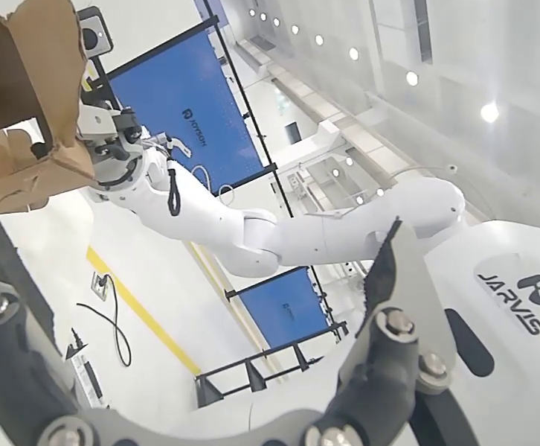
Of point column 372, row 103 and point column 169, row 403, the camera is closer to point column 169, row 403.
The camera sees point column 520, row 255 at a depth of thirty-nine centimetres.
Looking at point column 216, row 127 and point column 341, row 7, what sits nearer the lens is point column 216, row 127.
